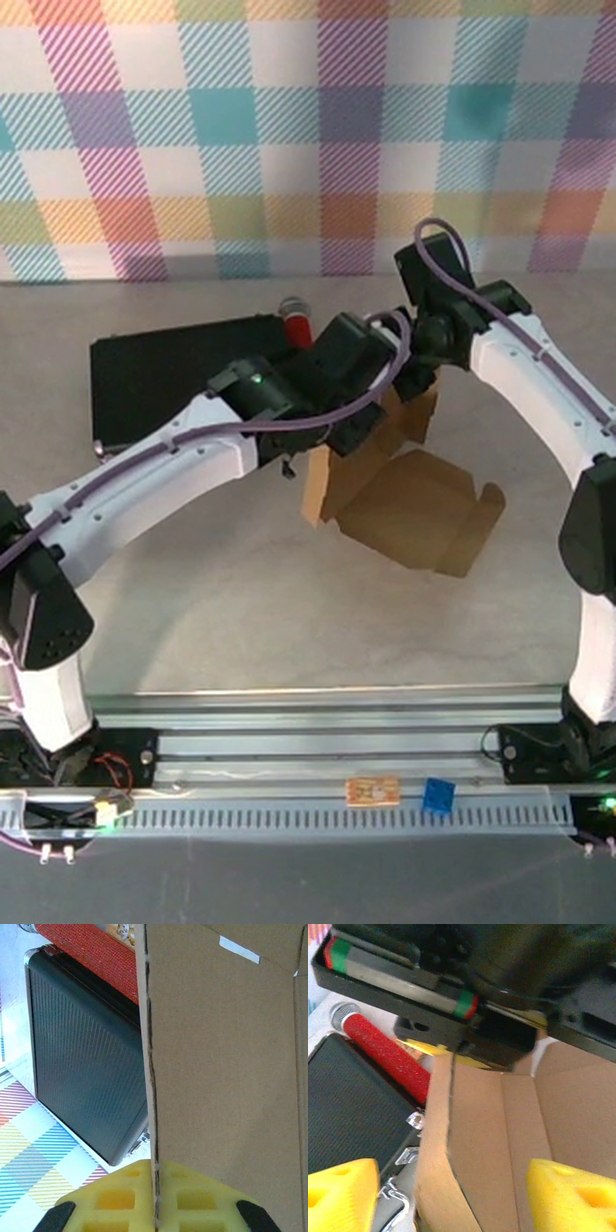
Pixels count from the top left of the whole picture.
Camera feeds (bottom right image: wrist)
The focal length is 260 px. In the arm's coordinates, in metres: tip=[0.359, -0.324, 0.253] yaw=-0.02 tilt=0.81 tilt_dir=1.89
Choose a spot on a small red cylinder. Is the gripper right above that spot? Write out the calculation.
Small red cylinder: pixel (385, 1052)
Spot straight below the gripper: (451, 1173)
Offset right in the picture ≈ -0.159 m
Offset up in the picture ≈ 0.144 m
Picture right, in the arm's axes = (cos(yaw), sin(yaw)) = (cos(-0.02), sin(-0.02)) = (1.000, -0.020)
Picture up, in the arm's axes = (-sin(yaw), cos(yaw)) = (0.020, 1.000)
Move = offset right × picture right + offset up × picture up = -0.159 × (1.000, -0.020) + 0.144 × (0.020, 1.000) = (-0.156, 0.147) m
Goal = tip + move = (0.359, -0.324) + (-0.156, 0.147) = (0.203, -0.177) m
Length of the move = √((-0.156)² + 0.147²) = 0.214 m
Lined up (within 0.02 m)? 0.214 ≥ 0.02, so no
